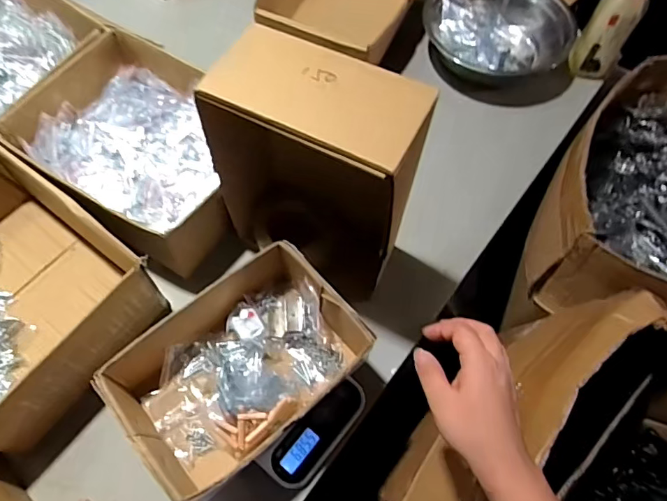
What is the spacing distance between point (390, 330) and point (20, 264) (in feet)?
1.765

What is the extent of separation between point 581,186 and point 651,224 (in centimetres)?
30.6

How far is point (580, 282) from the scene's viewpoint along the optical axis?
2.311 ft

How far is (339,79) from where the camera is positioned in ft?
1.434

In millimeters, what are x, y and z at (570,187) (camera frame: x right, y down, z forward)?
(359, -95, 745)

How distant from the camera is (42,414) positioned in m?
0.523

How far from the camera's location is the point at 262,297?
59.6 centimetres

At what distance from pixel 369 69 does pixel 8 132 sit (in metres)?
0.522

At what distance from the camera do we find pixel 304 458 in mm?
545

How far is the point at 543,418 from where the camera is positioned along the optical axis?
18.63 inches

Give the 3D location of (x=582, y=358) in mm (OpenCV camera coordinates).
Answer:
(253, 111, 494)

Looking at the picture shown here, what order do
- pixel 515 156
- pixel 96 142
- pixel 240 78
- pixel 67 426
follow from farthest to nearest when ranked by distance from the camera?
1. pixel 515 156
2. pixel 96 142
3. pixel 67 426
4. pixel 240 78

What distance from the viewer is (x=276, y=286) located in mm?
609

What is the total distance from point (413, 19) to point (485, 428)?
0.793 m

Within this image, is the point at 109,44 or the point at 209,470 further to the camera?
the point at 109,44

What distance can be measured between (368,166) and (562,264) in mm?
446

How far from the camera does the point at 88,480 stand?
545 mm

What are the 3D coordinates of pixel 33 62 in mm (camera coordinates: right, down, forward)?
(-516, -322, 789)

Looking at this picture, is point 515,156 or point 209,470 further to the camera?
point 515,156

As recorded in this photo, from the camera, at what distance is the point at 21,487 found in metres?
0.524

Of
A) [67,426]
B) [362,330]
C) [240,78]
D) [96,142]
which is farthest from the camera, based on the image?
[96,142]

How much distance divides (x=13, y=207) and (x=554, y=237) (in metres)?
0.829

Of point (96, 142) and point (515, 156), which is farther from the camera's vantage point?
point (515, 156)
